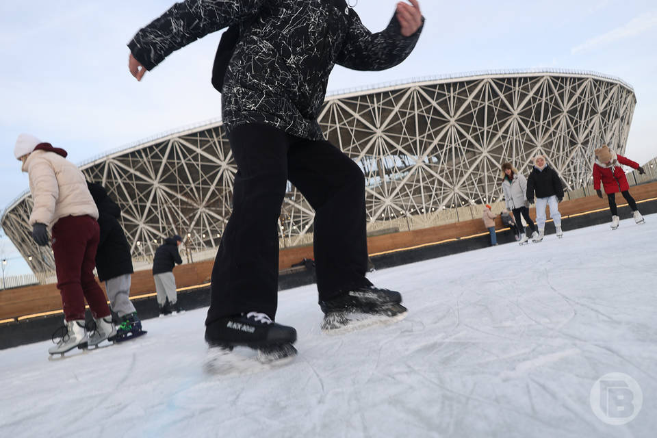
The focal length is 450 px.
[request] How much farther than point [290, 40] is the woman in white puffer jacket at [67, 237] from the camera in meters? Answer in JSON.
[reply] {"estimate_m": 1.23}
[request] Roughly how far is the white ice skate at [70, 338] from point [290, 40] in the actual scene in meters? Answer in JSON.
[reply] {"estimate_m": 2.57}
[request] Give me the direct distance from the burgundy trousers at [77, 267] to the person in dark coat at [114, 263]. (Unit: meters) Answer in JSON.
[reply] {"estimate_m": 0.53}
